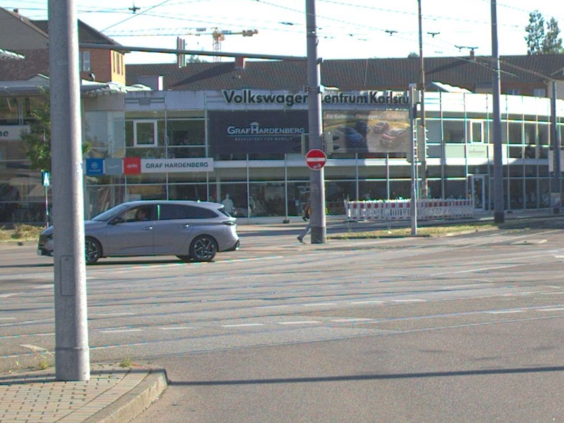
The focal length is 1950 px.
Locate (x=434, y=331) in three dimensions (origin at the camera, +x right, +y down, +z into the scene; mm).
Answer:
(1641, 1286, 20844)

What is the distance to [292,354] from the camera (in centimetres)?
1869

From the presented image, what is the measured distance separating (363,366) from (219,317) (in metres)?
6.99

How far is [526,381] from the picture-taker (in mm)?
16345

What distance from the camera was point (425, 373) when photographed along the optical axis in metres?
16.9

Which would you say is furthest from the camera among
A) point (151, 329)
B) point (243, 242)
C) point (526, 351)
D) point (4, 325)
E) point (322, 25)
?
point (322, 25)

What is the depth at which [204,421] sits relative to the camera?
1353 cm

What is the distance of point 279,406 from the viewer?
14401 millimetres

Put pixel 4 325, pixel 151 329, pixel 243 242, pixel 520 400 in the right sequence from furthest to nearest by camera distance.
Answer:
pixel 243 242, pixel 4 325, pixel 151 329, pixel 520 400

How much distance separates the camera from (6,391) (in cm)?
1436

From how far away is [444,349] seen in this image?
19164 mm

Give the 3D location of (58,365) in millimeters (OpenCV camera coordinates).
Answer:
(-2027, 1393, 17832)

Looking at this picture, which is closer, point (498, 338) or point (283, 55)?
point (498, 338)

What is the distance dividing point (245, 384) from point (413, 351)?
127 inches

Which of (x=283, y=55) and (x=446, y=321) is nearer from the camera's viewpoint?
(x=446, y=321)

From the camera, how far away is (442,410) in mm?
14225

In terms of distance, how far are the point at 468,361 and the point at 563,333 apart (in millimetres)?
3248

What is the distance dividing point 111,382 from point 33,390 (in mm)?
747

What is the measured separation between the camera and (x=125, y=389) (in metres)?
14.4

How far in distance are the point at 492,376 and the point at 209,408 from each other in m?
3.44

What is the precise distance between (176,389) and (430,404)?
1.95 meters

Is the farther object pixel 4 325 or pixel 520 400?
pixel 4 325

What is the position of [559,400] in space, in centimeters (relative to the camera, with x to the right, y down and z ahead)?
(213, 145, 1489)
